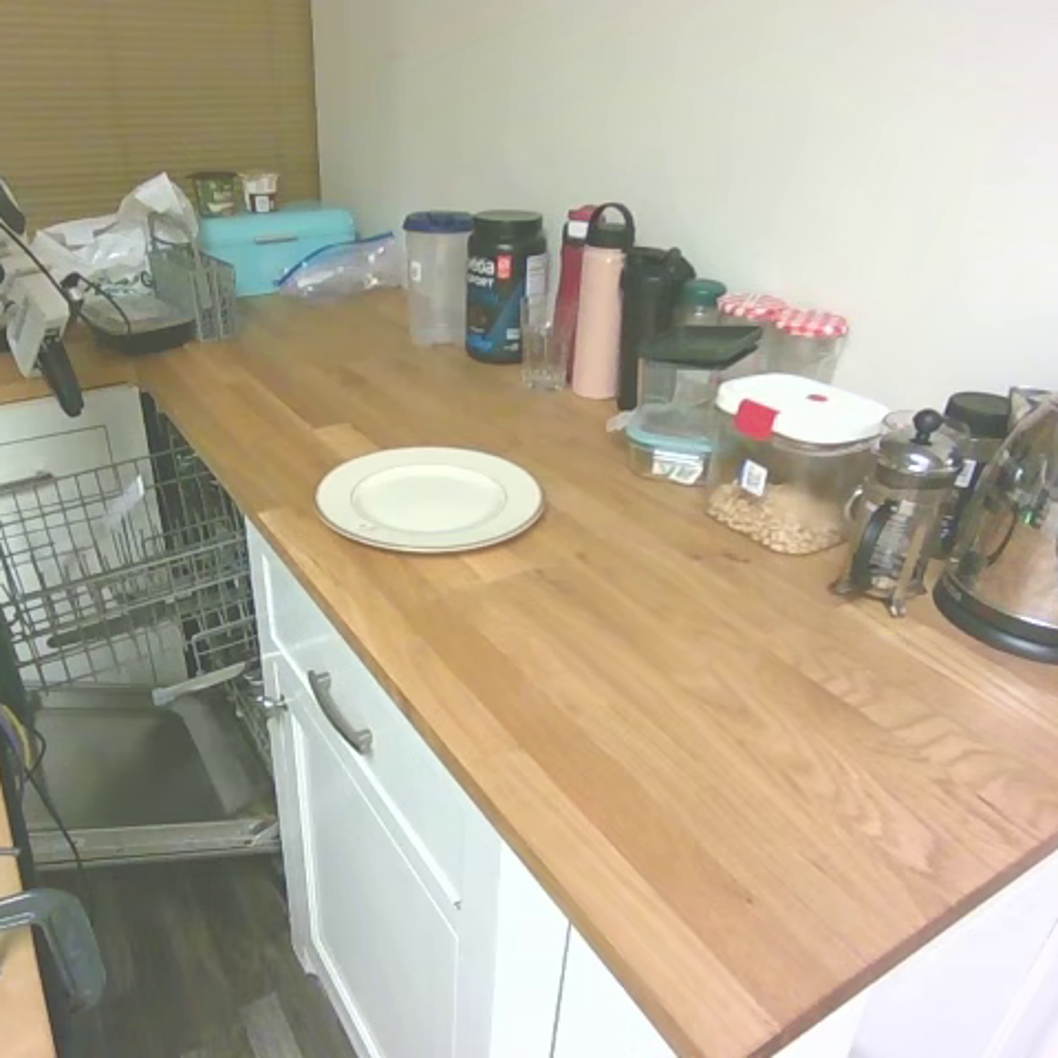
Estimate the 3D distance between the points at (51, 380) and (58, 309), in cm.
12.1
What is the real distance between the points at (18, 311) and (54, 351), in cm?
7.7
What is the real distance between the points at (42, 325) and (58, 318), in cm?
2.2
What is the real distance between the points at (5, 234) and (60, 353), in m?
0.163
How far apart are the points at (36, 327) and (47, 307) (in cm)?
4.7
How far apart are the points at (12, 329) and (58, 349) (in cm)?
11.0
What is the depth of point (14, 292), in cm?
115.5
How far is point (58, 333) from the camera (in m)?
1.192
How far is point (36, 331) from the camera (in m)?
1.167
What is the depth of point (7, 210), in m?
1.118
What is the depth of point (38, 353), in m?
1.229
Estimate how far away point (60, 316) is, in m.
1.141
